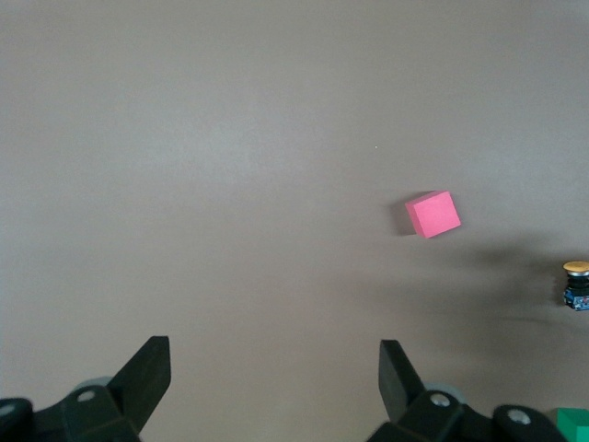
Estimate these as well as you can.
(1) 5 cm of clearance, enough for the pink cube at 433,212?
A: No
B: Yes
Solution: A
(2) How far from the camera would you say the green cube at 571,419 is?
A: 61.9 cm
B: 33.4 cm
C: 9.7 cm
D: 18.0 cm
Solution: A
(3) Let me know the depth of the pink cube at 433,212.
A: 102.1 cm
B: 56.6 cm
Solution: B
